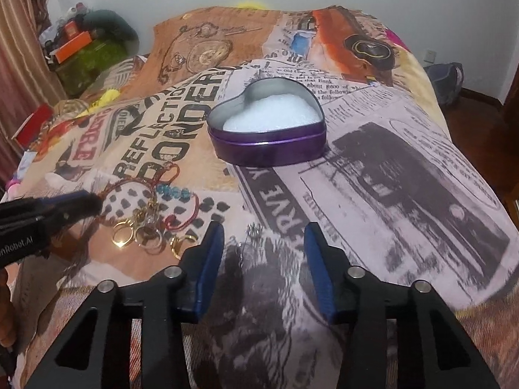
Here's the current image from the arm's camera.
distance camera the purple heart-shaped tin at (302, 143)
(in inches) 6.7 inches, roughly.
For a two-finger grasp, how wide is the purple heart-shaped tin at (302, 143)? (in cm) Something like 9.2 centimeters.
